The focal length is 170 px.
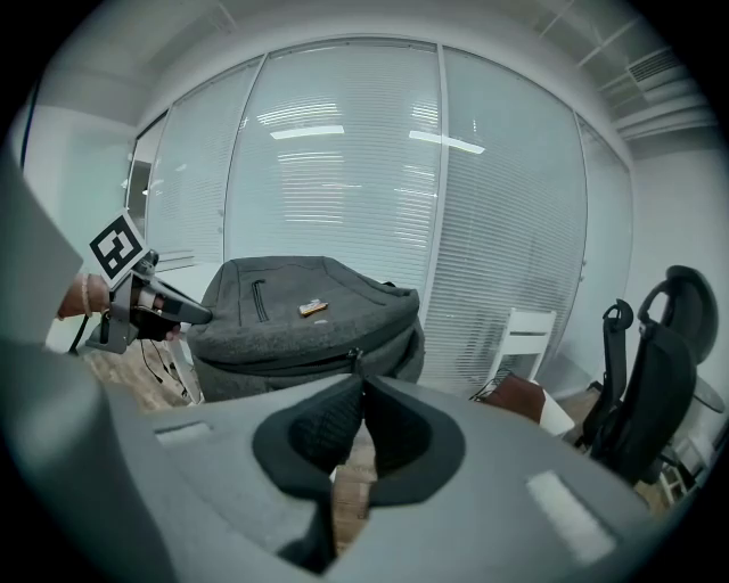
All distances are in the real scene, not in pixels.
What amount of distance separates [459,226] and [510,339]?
0.614 metres

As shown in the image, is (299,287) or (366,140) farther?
(366,140)

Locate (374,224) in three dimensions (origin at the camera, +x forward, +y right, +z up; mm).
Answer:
(725, 38, 305)

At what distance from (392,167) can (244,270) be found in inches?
27.96

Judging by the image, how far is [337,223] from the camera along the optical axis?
0.735 metres

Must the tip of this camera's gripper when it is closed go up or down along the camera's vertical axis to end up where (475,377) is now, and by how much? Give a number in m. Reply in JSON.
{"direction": "down", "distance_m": 0.462}

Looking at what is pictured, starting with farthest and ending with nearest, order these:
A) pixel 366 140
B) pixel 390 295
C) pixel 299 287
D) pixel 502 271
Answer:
1. pixel 502 271
2. pixel 366 140
3. pixel 299 287
4. pixel 390 295

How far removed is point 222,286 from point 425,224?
29.54 inches

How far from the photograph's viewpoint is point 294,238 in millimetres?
766

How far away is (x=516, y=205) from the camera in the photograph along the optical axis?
0.629 metres

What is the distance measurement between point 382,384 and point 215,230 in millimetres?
1171

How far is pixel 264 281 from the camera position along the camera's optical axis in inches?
13.37

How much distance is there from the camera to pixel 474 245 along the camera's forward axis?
0.705 m

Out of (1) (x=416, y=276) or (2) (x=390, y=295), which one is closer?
(2) (x=390, y=295)

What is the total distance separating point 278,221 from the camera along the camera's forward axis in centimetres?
75.0

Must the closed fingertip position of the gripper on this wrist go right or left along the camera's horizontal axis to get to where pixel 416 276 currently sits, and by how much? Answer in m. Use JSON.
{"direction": "right", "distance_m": 0.239}

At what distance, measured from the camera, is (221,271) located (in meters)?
0.318

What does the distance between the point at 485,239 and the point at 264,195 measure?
3.601ft

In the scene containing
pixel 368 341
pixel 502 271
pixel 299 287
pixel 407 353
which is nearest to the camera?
pixel 368 341

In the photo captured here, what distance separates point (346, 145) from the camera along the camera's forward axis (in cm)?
63.9

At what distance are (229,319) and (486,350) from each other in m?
1.125

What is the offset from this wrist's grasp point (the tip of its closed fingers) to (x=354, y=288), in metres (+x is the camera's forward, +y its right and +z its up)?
(0.251, -0.016, 0.064)

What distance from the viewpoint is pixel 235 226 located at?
2.519 feet

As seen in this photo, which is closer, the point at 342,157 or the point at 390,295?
the point at 390,295

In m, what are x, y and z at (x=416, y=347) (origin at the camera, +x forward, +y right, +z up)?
(0.189, 0.058, -0.062)

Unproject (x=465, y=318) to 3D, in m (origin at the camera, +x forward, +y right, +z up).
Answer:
(0.799, 0.507, -0.124)

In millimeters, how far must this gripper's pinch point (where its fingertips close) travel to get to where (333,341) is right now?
35
